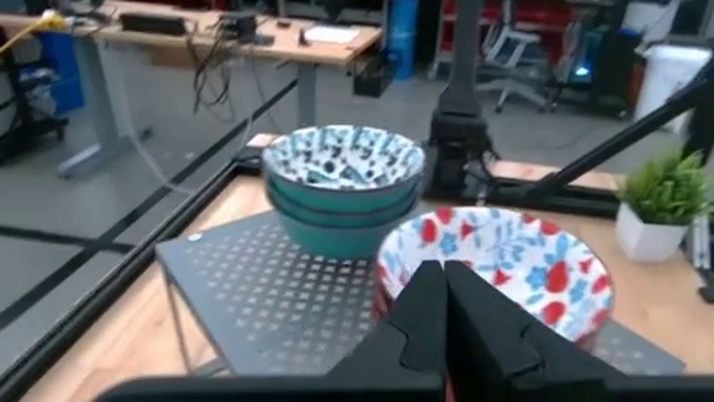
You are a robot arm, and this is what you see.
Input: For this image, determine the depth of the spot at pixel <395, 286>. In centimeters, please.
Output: ~24.4 cm
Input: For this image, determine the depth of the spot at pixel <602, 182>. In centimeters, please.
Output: ~83.0 cm
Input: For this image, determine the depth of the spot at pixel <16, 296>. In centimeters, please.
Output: ~184.8 cm
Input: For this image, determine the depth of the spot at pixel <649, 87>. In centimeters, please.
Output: ~334.9 cm
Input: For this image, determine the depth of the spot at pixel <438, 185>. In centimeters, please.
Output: ~76.2 cm
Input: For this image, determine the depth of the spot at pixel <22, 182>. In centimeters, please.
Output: ~264.1 cm
